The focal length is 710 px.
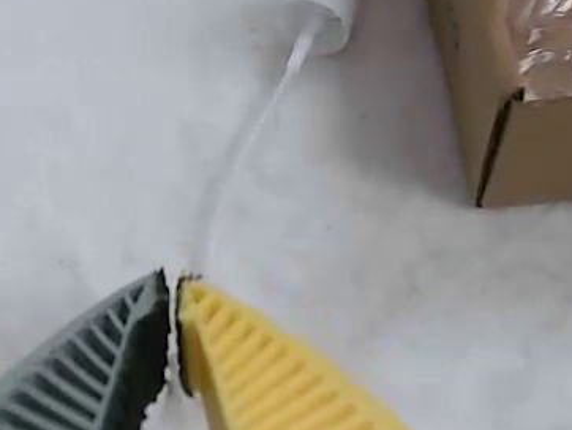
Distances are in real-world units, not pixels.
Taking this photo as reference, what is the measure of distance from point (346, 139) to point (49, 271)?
94 millimetres

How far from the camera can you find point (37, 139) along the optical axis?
22.1 centimetres

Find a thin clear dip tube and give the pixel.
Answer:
[318, 10]

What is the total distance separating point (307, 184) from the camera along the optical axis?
0.204 metres

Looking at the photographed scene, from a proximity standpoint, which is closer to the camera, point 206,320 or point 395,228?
point 206,320

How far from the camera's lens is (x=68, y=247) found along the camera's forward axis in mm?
204

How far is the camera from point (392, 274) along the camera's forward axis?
0.625 feet

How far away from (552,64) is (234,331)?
131 mm

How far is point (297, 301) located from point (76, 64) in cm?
11.3

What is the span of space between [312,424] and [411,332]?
87 mm

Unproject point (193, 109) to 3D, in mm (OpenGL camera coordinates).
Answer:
(-29, 33, -220)

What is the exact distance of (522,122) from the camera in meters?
0.155

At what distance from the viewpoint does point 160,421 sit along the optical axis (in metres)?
0.180

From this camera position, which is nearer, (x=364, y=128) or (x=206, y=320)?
(x=206, y=320)

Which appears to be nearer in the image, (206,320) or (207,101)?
(206,320)

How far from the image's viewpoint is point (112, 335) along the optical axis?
0.396 ft

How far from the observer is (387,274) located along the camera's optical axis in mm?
191

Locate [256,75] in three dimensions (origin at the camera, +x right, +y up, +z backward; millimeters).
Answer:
(-9, 44, -223)
